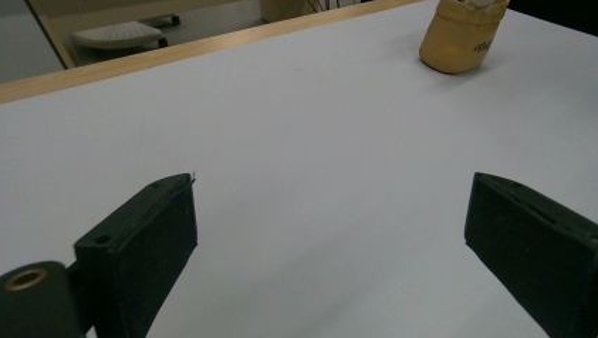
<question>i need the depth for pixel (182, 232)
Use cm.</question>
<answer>8.6 cm</answer>
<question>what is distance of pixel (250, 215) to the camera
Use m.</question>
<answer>0.223 m</answer>
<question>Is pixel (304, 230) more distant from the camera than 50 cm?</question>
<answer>no</answer>
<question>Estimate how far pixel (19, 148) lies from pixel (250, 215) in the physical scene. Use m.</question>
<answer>0.222 m</answer>
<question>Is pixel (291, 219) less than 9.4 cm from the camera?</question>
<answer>no</answer>
